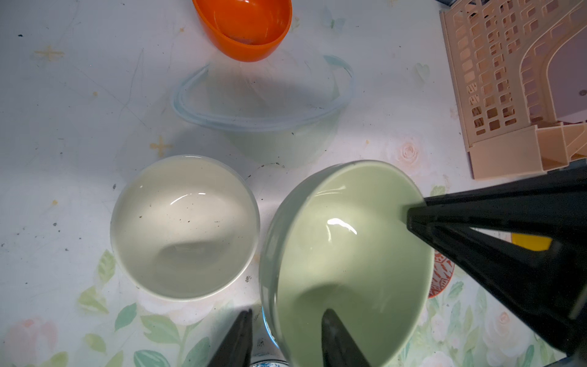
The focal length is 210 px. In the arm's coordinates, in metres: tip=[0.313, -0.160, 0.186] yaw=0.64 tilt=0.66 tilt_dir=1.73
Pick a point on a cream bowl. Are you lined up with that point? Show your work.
Cream bowl: pixel (183, 227)
Going straight down, the gripper lands at: (240, 253)
Error right in the picture ~ -0.063 m
Error up in the picture ~ 0.032 m
Picture right, in the arm's axes = (cos(yaw), sin(yaw)) = (cos(0.64), sin(0.64)) = (0.802, 0.597)
Picture up, in the arm's axes = (-sin(yaw), cos(yaw)) = (-0.597, 0.802)
Move = error right * picture right + error up * picture up = -0.063 * (0.802, 0.597) + 0.032 * (-0.597, 0.802) = (-0.070, -0.012) m
New position = tip + move = (0.313, -0.160) + (-0.070, -0.012) = (0.243, -0.172) m
Length of the move = sqrt((-0.070)**2 + (-0.012)**2) = 0.071 m
Lined up (within 0.02 m)? 0.071 >= 0.02, so no
